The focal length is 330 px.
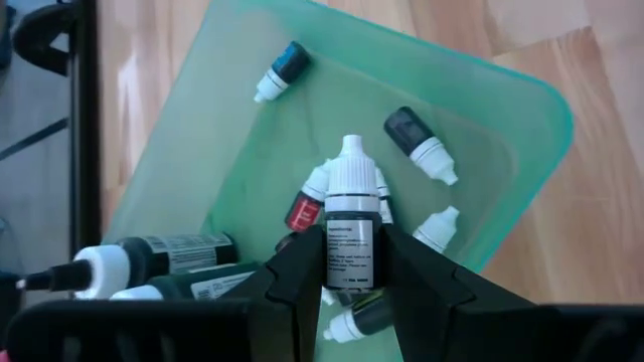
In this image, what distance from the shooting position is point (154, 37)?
0.310 metres

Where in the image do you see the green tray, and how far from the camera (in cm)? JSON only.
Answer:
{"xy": [503, 151], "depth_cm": 16.9}

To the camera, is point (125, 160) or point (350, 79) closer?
point (350, 79)

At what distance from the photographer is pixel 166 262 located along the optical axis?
0.603ft

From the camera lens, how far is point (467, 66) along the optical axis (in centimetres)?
12.1

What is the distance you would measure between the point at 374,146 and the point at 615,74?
0.120 metres

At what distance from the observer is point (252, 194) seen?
0.241 metres

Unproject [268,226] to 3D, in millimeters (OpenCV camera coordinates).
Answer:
(-40, 30, 231)

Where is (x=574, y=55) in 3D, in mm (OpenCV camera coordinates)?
(124, -64, 160)

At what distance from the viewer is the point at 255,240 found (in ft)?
0.771

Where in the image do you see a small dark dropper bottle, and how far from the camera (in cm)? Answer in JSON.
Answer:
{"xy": [350, 238], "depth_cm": 9.5}

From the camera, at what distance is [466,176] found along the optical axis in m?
0.175

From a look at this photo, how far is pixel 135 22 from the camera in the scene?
327mm

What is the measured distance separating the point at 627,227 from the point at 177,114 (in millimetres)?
241

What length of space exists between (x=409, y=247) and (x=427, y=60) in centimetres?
8.4

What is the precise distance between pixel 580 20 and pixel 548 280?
129 millimetres

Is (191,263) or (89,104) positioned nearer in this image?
(191,263)

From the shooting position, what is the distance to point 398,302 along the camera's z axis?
0.280ft

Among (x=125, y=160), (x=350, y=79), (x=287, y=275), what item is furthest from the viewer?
(x=125, y=160)
